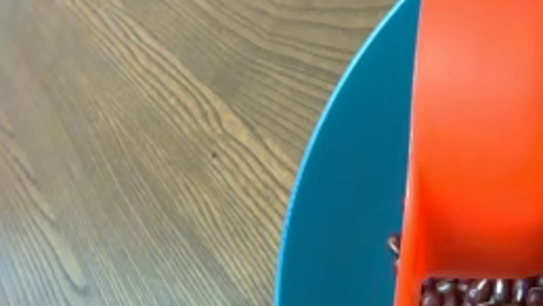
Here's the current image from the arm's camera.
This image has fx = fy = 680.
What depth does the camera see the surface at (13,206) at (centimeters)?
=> 66 cm.
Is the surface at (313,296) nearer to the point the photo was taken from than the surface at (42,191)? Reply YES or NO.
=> YES.
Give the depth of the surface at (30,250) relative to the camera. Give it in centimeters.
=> 60 cm.
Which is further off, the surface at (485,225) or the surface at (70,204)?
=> The surface at (70,204).
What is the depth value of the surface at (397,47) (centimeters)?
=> 19 cm.
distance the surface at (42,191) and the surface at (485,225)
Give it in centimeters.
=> 56 cm.
